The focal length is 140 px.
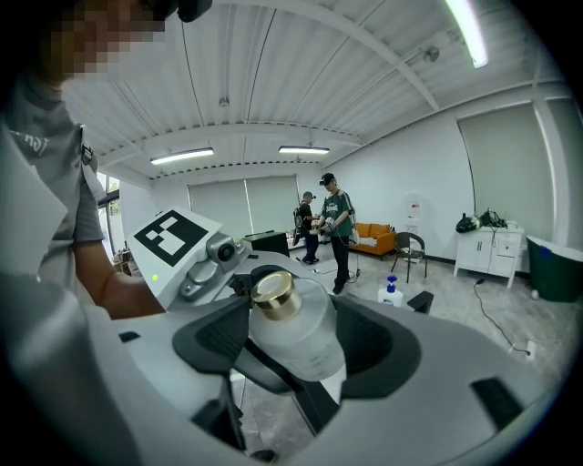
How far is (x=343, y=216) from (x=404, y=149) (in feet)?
6.911

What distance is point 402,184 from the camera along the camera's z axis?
89.50 inches

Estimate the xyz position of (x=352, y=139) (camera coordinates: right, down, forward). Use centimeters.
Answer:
(136.2, -208.6, 264.2)

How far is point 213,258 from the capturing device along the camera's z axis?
109 millimetres

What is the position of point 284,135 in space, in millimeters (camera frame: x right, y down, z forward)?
(-150, -1721, 2162)

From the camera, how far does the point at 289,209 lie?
4.451m

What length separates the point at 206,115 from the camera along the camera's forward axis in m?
1.410

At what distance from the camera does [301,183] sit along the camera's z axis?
172.71 inches

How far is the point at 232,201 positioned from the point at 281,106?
2920 mm

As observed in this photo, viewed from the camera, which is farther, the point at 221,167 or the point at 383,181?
the point at 221,167

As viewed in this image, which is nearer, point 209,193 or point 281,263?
point 281,263

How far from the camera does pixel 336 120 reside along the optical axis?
2067mm

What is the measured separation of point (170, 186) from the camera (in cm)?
306.5

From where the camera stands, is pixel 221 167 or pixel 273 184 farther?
pixel 273 184

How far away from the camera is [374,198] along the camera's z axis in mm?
2946

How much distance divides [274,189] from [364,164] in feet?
8.844

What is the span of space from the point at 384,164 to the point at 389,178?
0.344 meters
